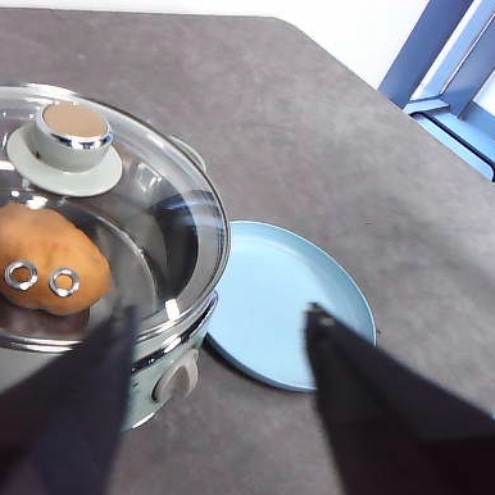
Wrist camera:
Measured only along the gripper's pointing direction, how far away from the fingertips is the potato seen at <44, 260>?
9 inches.

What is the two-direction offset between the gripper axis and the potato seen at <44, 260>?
Left 5 inches, down 4 inches.

